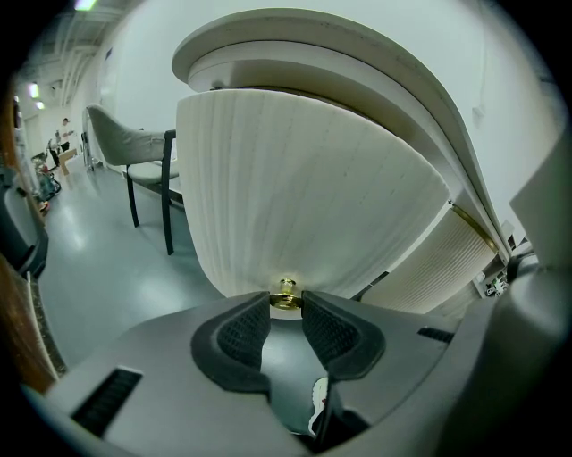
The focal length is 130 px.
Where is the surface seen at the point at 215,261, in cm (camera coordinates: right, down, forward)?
(-6.3, 3.4, 11.5)

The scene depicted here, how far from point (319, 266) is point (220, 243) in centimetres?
7.9

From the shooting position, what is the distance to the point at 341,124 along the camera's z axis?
0.153 ft

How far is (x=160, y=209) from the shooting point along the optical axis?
913 millimetres

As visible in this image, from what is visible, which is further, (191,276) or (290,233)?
(191,276)

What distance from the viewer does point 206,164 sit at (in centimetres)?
7.3

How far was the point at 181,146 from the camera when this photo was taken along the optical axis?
0.239 feet

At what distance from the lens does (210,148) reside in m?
0.066

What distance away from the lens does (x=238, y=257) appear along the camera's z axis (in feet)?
0.344

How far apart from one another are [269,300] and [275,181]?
87mm

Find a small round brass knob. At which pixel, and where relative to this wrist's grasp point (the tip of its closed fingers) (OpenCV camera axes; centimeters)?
(286, 294), offset (-0.6, 0.0, -1.1)

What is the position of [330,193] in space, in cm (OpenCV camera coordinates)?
(2.3, -1.6, 6.4)

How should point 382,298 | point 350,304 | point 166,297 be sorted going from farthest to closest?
point 382,298 > point 166,297 > point 350,304

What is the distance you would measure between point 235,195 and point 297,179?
39 millimetres

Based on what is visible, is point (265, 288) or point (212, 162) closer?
point (212, 162)

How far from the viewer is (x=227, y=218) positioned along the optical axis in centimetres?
9.1

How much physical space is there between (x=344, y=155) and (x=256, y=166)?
0.043 m

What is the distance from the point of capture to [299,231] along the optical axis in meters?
0.081

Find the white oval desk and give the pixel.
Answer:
[295, 37]
